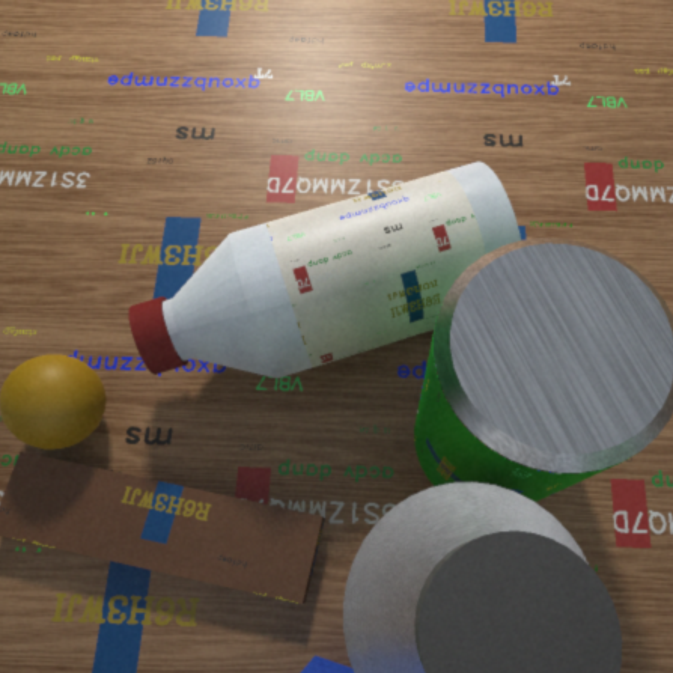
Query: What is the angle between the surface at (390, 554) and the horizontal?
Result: about 64°
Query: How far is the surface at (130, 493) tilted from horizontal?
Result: about 0°
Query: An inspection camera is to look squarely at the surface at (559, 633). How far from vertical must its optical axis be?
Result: about 0°
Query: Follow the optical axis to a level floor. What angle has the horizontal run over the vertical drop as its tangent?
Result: about 21°
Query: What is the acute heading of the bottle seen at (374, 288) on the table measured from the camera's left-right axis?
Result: about 17°
